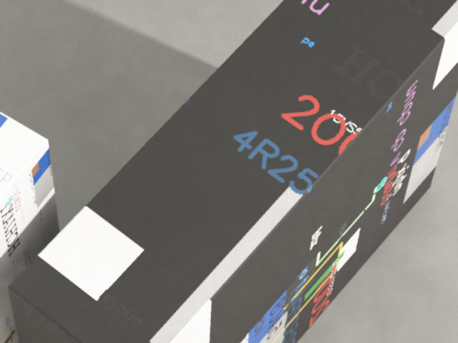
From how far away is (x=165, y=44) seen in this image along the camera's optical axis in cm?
87.0

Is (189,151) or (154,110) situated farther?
(154,110)

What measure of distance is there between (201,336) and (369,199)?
12.9 centimetres

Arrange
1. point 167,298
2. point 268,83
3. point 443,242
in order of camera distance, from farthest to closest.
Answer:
point 443,242 > point 268,83 > point 167,298

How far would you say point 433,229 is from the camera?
0.826 metres

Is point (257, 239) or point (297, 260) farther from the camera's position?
point (297, 260)

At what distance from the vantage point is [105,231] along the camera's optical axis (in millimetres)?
636

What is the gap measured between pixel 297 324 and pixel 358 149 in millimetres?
128

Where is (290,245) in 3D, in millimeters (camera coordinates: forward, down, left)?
(672, 29, -24)

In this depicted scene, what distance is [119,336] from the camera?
0.616 meters

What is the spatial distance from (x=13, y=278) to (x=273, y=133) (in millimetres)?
115

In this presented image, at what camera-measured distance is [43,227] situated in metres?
0.670

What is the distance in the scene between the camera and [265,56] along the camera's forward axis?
2.207 ft

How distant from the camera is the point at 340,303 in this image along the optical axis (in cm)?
80.6

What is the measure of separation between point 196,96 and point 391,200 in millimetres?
149

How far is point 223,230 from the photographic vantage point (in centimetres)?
63.7

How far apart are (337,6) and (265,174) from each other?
8.1 centimetres

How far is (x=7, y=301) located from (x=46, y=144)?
8.3cm

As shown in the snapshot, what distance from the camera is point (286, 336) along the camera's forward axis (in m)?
0.768

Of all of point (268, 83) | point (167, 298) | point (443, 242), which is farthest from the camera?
point (443, 242)

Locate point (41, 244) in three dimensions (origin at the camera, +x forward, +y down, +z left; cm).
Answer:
(67.9, 2.9, 7.3)

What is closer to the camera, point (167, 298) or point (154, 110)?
point (167, 298)

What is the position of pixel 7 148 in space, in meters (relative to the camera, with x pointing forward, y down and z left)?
(0.621, -0.008, 0.079)
